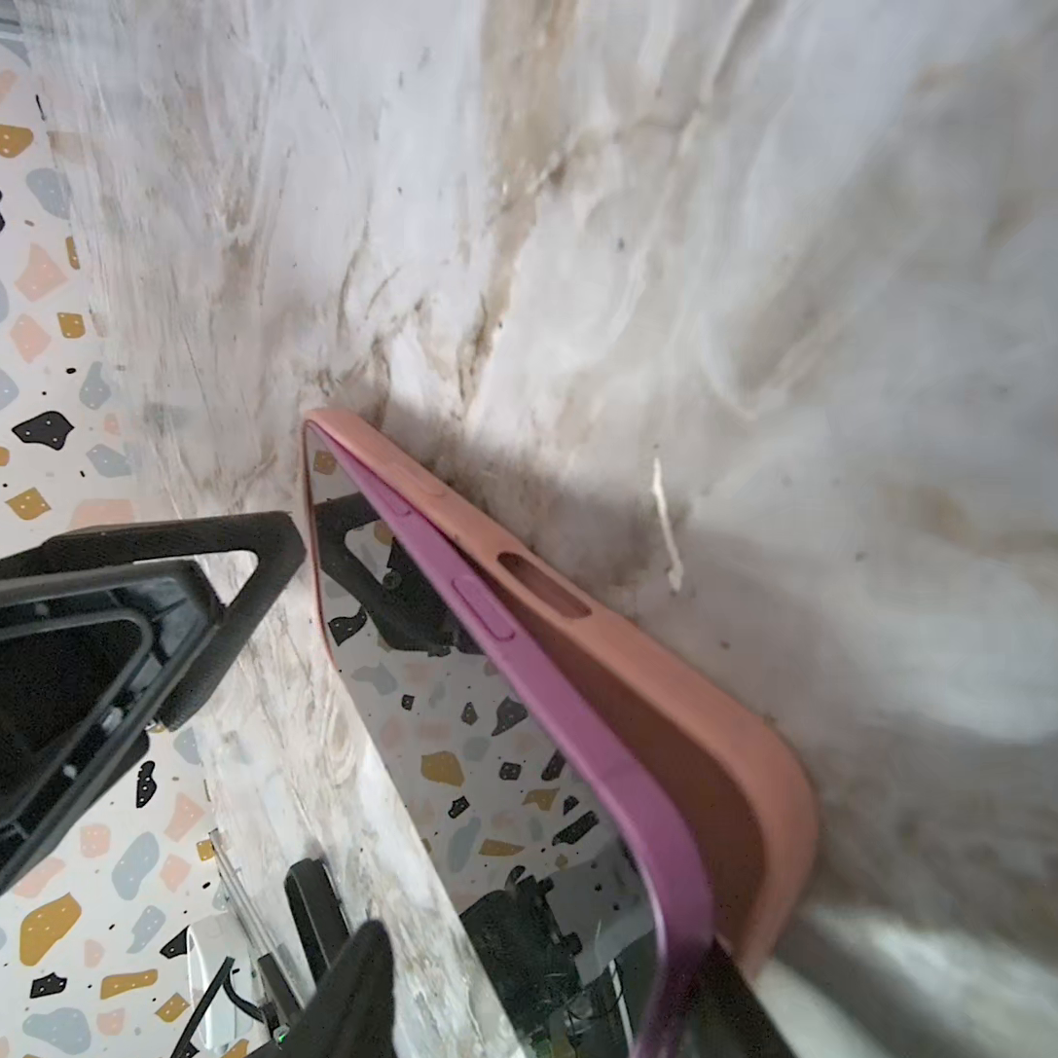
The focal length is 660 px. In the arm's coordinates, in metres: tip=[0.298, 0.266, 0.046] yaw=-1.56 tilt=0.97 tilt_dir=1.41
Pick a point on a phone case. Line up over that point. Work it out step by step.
Phone case: pixel (664, 711)
Going straight down, the gripper lands at: (667, 865)
Offset right in the image: about 0.008 m
Offset up in the image: about 0.036 m
Image right, in the arm's axes = (cos(yaw), sin(yaw)) = (cos(-1.56), sin(-1.56)) = (0.011, -1.000)
Image up, in the arm's axes = (-sin(yaw), cos(yaw)) = (1.000, 0.011)
Move = offset right * image right + offset up * image up = 0.008 * (0.011, -1.000) + 0.036 * (1.000, 0.011) = (0.036, -0.008) m
Goal = tip + move = (0.298, 0.266) + (0.036, -0.008) = (0.334, 0.258) m
Distance to move = sqrt(0.036^2 + (-0.008)^2) = 0.037 m
Lined up before the move (within 0.02 m)? 0.037 >= 0.02, so no
